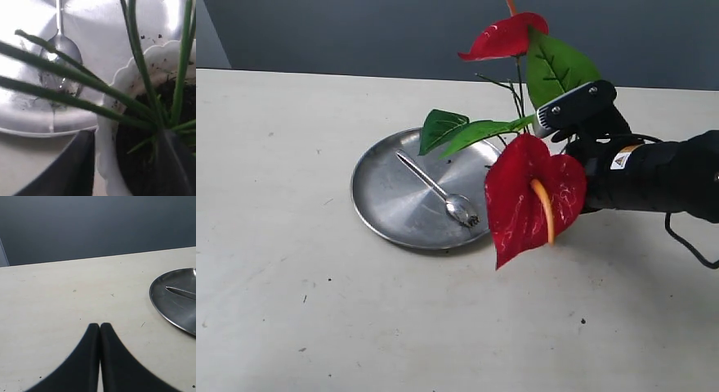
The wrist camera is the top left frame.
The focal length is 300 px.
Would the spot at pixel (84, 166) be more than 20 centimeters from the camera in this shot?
no
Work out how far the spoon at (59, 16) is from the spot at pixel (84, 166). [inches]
approx. 9.0 inches
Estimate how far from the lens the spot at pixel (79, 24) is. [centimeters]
approx. 29.5 centimeters
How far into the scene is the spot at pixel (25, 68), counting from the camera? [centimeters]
approx. 27.6 centimeters
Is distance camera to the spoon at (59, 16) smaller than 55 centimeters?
yes
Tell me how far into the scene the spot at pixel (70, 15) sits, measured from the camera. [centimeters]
approx. 29.9 centimeters
